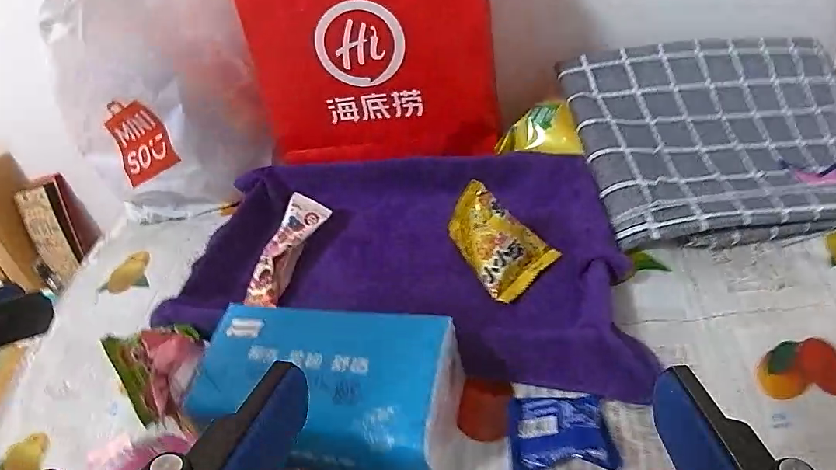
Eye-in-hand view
If you need the shorter item, which of the yellow snack packet at pixel column 503, row 252 or the grey checked cloth at pixel column 711, row 143 should you not choose?
Answer: the grey checked cloth
Is it a mistake to try to cover the yellow snack packet at pixel column 503, row 252 with a cloth cut exactly to the outline of the grey checked cloth at pixel column 711, row 143?
Answer: no
Which of the image's two halves, left or right, should you print if you want the grey checked cloth at pixel column 711, row 143 in the print?
Answer: right
Gust hitting the grey checked cloth at pixel column 711, row 143 on its centre-facing side: would it move left or right in the photo?
Answer: right
